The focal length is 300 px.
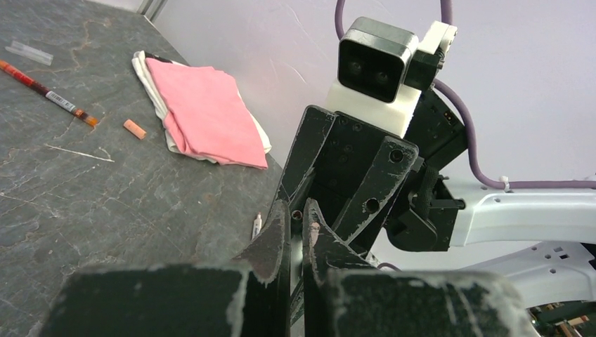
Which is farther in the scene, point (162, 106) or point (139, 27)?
point (139, 27)

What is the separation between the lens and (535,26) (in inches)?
20.73

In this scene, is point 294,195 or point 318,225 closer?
point 318,225

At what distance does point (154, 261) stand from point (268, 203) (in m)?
0.256

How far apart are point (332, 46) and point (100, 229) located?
1.739ft

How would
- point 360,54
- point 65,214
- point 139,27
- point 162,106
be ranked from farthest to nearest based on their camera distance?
1. point 139,27
2. point 162,106
3. point 65,214
4. point 360,54

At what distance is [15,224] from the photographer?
264mm

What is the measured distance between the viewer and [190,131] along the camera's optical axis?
1.571 ft

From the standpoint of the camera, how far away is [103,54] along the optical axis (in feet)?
1.624

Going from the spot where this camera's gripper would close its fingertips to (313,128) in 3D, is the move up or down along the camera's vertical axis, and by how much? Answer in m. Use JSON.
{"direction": "up", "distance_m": 0.045}

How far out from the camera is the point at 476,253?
2.192 ft

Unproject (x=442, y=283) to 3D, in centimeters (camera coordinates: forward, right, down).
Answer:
(3.3, 1.5, 1.2)

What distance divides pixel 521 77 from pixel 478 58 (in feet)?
0.274

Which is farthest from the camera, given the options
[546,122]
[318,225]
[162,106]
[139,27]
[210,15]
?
[210,15]

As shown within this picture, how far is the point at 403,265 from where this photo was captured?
2.395 ft

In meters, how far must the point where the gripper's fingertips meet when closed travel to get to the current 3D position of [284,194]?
0.036

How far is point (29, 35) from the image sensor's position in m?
0.409

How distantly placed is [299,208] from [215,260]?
30.9 centimetres

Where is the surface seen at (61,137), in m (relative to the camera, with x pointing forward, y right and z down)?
(0.348, -0.279, -0.036)

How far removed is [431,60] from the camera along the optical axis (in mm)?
178

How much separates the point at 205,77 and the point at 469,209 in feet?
1.719

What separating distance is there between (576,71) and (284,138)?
0.566m

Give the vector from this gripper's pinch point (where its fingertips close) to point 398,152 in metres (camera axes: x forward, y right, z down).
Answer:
(0.030, 0.058, -0.028)

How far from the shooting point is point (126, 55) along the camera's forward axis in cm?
54.0

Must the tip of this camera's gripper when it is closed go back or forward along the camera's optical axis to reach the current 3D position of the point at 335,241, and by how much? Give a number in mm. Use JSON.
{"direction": "back", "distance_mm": 57}

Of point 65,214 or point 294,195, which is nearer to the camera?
point 294,195

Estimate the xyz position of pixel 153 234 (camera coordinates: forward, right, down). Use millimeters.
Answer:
(355, -176, 76)
